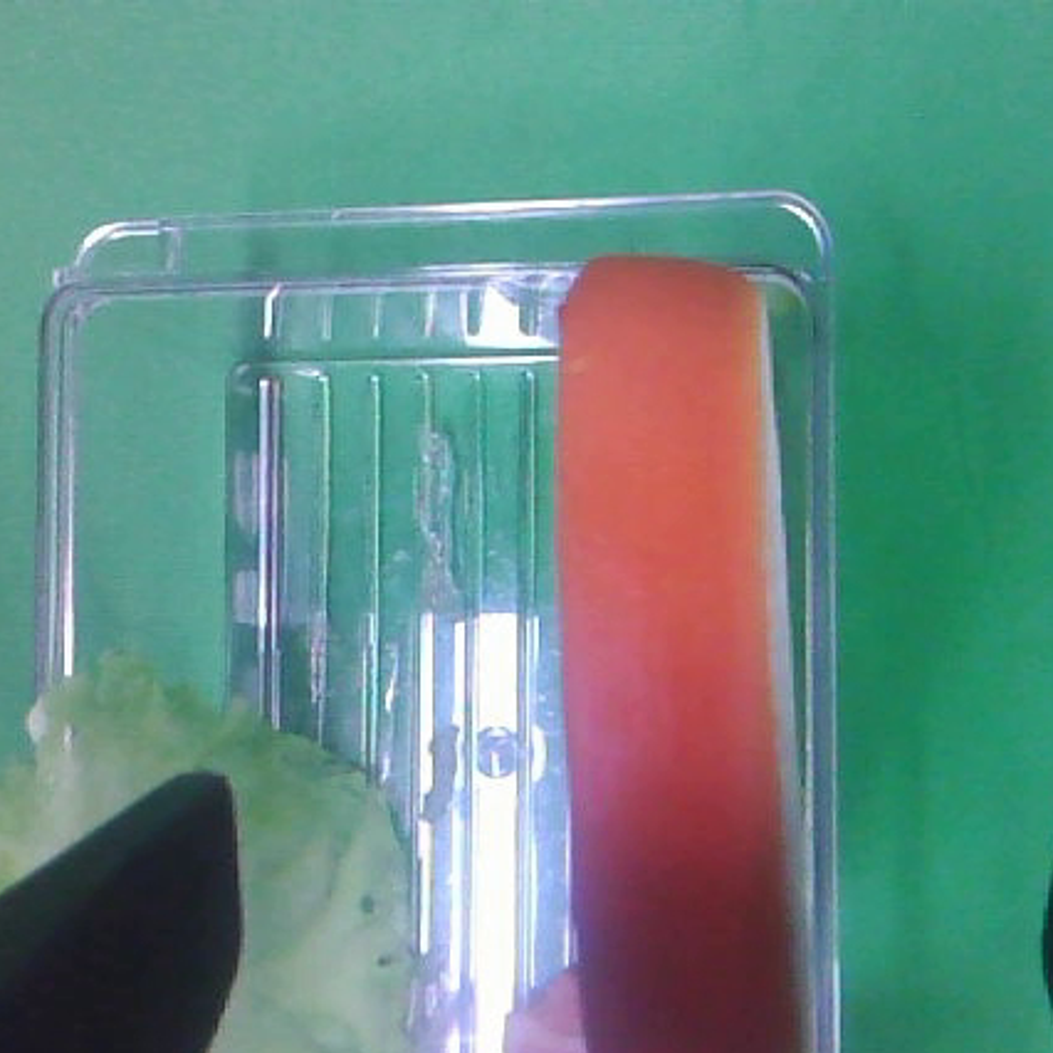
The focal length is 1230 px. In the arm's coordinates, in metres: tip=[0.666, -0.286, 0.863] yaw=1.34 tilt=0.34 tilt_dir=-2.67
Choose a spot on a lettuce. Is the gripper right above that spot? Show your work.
Lettuce: at (310, 1044)
Spot straight below the gripper: (775, 642)
Offset right in the image ~ -0.086 m
Offset up in the image ~ -0.078 m
Image right, in the arm's axes = (cos(yaw), sin(yaw)) = (cos(1.34), sin(1.34)) = (0.229, 0.973)
Image up, in the arm's axes = (-sin(yaw), cos(yaw)) = (-0.973, 0.229)
Move = offset right * image right + offset up * image up = -0.086 * (0.229, 0.973) + (-0.078) * (-0.973, 0.229) = (0.056, -0.102) m
New position = tip + move = (0.666, -0.286) + (0.056, -0.102) = (0.722, -0.388) m
Length of the move = sqrt(0.056**2 + (-0.102)**2) = 0.116 m
Lined up (within 0.02 m)? 0.116 >= 0.02, so no
